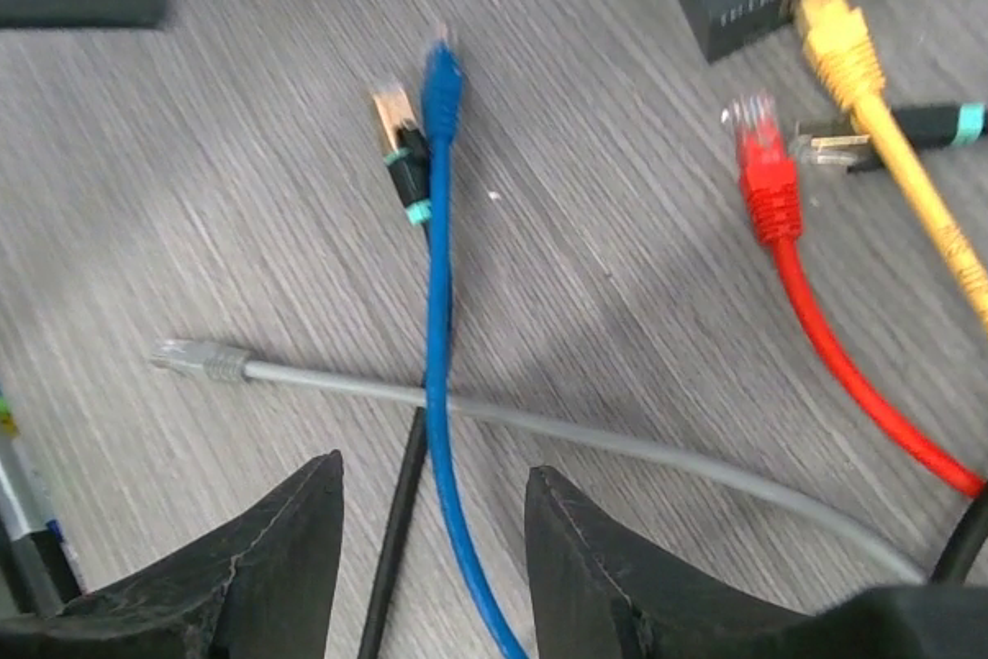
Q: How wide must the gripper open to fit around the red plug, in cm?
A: 1.5
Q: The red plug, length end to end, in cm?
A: 4.4
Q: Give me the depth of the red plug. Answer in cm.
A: 19.7
